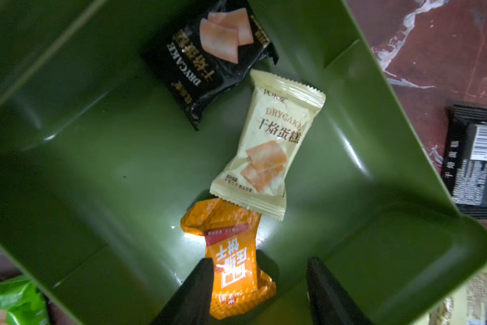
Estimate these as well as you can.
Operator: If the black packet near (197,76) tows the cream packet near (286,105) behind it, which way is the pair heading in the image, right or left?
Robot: left
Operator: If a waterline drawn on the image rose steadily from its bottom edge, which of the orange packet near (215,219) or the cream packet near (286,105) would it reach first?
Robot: the orange packet
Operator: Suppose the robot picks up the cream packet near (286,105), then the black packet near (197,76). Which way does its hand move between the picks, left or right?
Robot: left
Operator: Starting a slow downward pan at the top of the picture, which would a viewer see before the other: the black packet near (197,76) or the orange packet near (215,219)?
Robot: the black packet
